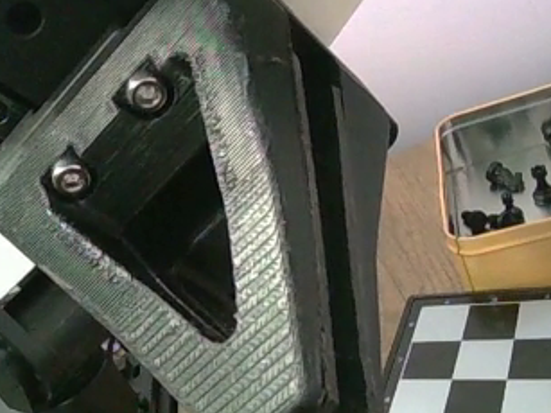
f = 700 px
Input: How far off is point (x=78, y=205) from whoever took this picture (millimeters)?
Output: Depth: 126 millimeters.
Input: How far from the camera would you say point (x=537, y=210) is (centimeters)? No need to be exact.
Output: That's 52 centimeters.
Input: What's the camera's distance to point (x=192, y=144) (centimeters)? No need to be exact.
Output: Close to 13 centimeters.
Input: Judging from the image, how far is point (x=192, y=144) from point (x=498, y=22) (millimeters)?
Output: Somewhere around 668 millimeters.
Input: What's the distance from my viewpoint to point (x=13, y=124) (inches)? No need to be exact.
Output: 6 inches, roughly.
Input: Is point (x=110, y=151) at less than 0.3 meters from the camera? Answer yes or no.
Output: Yes.
